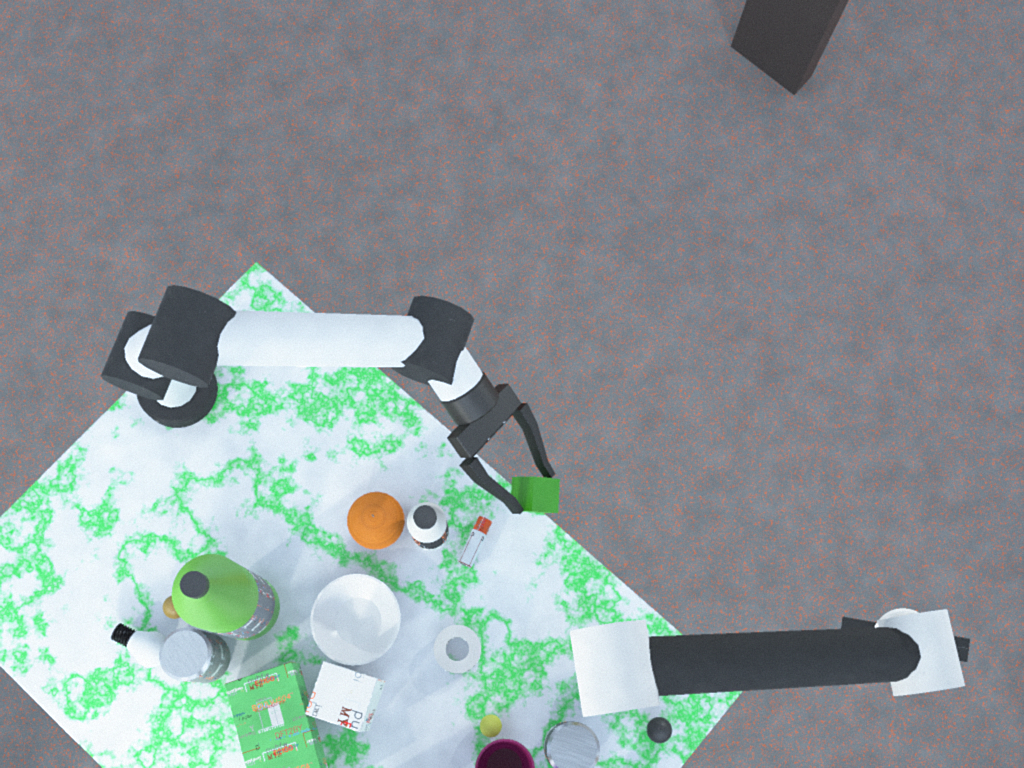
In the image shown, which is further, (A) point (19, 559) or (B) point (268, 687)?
(A) point (19, 559)

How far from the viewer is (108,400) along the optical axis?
8.818ft

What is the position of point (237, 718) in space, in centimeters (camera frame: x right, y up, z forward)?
(-35.2, -42.9, 157.7)

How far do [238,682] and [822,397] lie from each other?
156.5 centimetres

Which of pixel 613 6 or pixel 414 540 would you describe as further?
pixel 613 6

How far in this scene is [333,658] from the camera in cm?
162.8

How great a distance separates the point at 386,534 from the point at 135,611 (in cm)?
36.3

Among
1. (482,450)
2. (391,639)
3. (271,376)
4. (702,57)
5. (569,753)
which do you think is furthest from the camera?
(702,57)

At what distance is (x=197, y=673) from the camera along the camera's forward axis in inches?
60.56

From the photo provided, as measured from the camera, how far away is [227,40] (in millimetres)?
2920

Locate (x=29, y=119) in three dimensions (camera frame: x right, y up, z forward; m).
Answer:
(-1.122, 0.615, 2.861)

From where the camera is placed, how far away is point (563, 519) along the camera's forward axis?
2.630m

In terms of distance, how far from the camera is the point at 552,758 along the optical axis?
1.515 meters

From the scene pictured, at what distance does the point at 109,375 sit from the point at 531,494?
0.556 metres

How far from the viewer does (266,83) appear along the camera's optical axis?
9.486 ft

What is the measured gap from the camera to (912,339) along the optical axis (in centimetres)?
274.4

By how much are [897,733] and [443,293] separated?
1.340 meters
